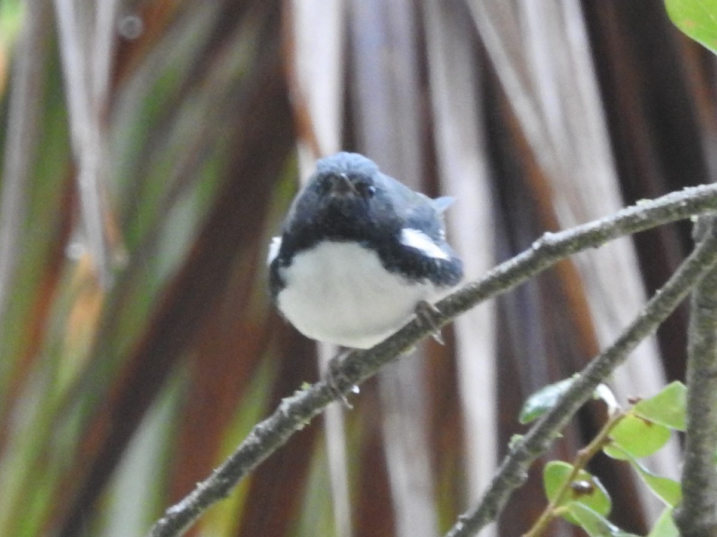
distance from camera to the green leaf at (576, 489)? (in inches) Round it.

About 12 inches.

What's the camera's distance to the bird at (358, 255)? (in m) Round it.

About 0.34 metres.

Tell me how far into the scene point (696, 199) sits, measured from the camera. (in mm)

About 247 millimetres.

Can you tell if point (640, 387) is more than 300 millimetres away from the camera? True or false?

True.

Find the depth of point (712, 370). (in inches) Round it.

About 11 inches.

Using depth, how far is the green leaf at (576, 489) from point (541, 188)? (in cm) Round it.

About 16 centimetres.

